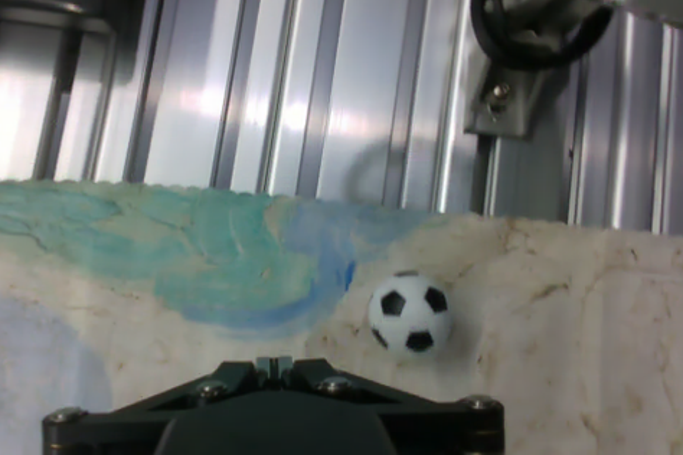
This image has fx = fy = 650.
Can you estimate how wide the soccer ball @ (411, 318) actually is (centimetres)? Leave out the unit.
3.2
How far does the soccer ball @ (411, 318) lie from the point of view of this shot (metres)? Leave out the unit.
0.255
